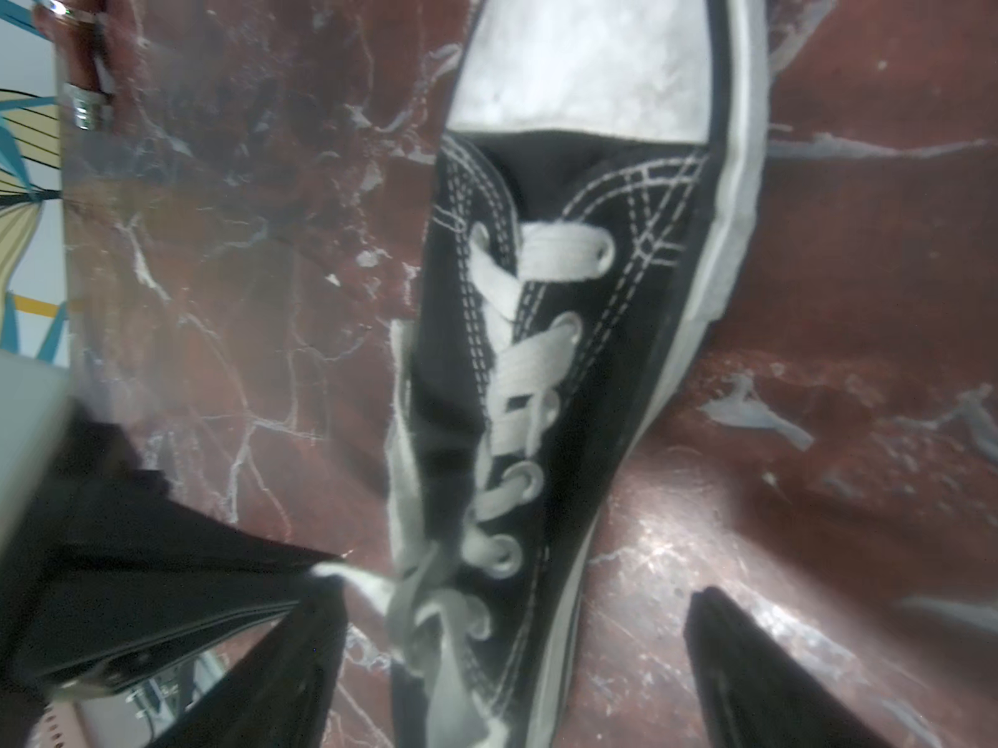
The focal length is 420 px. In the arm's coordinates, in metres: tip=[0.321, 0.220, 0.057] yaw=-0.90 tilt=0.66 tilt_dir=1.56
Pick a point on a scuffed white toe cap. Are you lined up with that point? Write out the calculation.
Scuffed white toe cap: at (587, 66)
Spot straight below the gripper: (522, 601)
Offset right in the picture ≈ 0.014 m
Offset up in the picture ≈ 0.106 m
Picture right, in the arm's axes = (cos(yaw), sin(yaw)) = (cos(-0.90), sin(-0.90)) = (0.622, -0.783)
Picture up, in the arm's axes = (-sin(yaw), cos(yaw)) = (0.783, 0.622)
Move = offset right × picture right + offset up × picture up = 0.014 × (0.622, -0.783) + 0.106 × (0.783, 0.622) = (0.092, 0.055) m
Target = tip + move = (0.321, 0.220) + (0.092, 0.055) = (0.413, 0.275) m
Distance to move = √(0.092² + 0.055²) = 0.107 m
Lined up (within 0.02 m)? 0.107 ≥ 0.02, so no
